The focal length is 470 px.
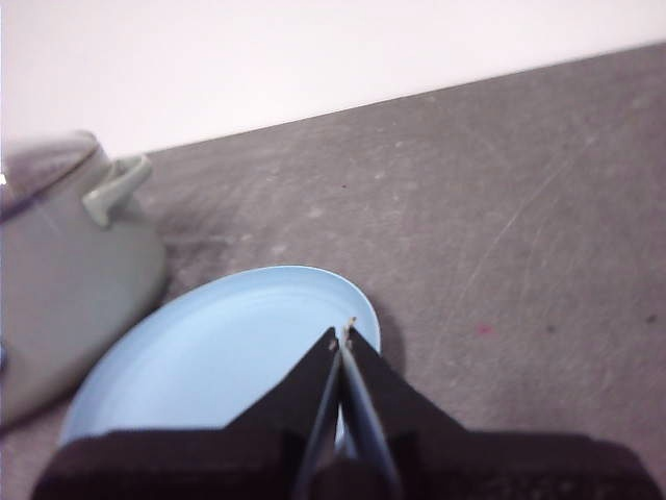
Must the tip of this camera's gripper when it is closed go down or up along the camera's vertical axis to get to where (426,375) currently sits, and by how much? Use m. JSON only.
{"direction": "down", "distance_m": 0.048}

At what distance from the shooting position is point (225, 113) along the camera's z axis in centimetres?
81.2

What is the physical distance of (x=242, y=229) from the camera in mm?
501

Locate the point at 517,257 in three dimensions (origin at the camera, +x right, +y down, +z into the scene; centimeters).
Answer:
(12.7, 0.7, 33.8)

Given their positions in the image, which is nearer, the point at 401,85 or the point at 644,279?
the point at 644,279

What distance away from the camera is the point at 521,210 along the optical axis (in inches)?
15.15

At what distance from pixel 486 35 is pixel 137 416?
656 millimetres

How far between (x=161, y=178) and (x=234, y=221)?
0.262 m

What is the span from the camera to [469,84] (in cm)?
69.8

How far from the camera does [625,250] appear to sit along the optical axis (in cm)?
31.4

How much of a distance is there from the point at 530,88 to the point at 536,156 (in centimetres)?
20.8

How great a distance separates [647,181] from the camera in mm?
371

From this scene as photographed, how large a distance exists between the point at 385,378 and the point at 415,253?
0.284 metres

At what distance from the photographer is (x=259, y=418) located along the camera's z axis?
3.22 inches

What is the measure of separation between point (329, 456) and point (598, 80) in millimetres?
614

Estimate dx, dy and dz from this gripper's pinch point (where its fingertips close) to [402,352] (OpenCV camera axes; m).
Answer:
(0.038, 0.039, 0.159)

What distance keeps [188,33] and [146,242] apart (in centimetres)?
49.9

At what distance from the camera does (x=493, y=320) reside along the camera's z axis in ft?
0.965

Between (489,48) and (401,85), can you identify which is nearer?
(489,48)

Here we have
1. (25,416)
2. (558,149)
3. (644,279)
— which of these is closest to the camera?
(644,279)

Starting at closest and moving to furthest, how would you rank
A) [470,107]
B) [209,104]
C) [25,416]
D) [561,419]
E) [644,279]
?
[561,419] < [644,279] < [25,416] < [470,107] < [209,104]

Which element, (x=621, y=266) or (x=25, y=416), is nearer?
(x=621, y=266)

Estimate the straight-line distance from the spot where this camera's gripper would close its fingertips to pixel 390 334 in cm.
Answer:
18.1

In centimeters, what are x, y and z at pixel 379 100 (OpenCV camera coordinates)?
(6.1, -23.9, 75.9)

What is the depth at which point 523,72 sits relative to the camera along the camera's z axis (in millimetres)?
676

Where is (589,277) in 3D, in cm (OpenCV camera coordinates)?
(15.9, 1.9, 30.3)

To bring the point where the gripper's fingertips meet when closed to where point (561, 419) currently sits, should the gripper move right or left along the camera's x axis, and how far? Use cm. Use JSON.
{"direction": "right", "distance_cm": 10.7}
